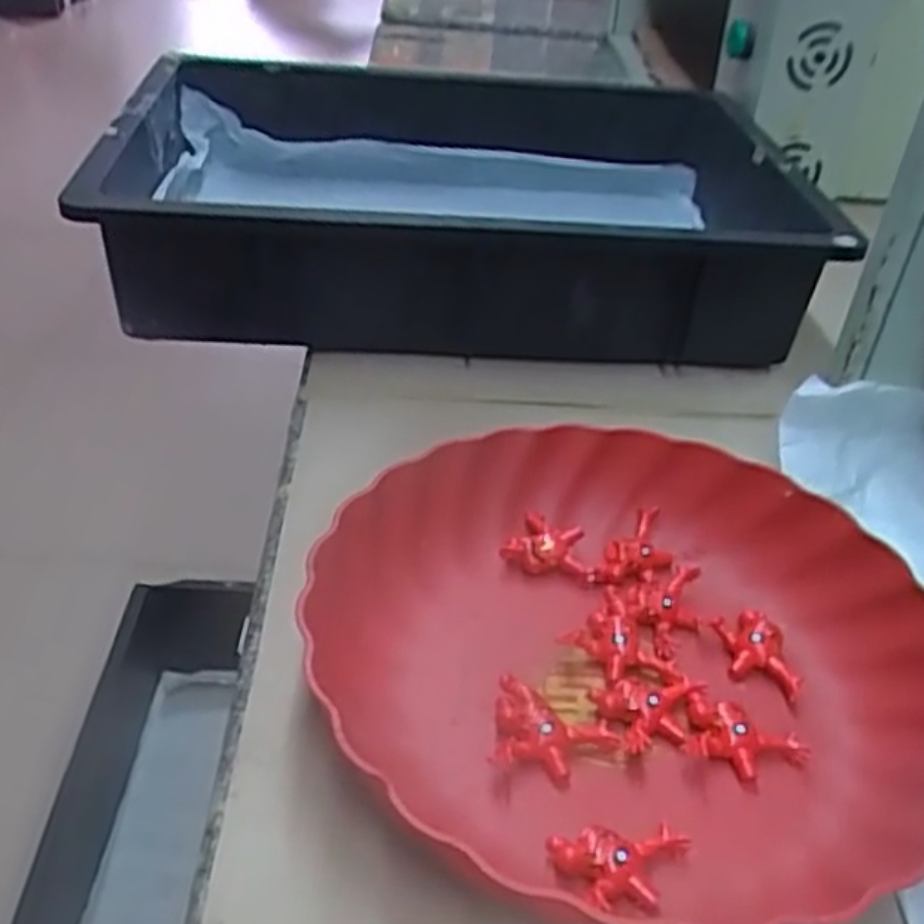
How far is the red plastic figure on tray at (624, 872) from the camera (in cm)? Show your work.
Endpoints: (545, 848), (690, 842)
Real span: about 4.9 cm
Apparent span = sqrt((690 - 545)^2 + (848 - 842)^2) = 145 px
Focal length: about 980 px
Depth = focal length * real span / apparent span = 980 * 4.9 / 145 = 33.1 cm
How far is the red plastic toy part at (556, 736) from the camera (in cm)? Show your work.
Endpoints: (500, 683), (619, 747)
Real span: about 5.1 cm
Apparent span = sqrt((619 - 500)^2 + (747 - 683)^2) = 135 px
Depth = focal length * real span / apparent span = 980 * 5.1 / 135 = 37.0 cm
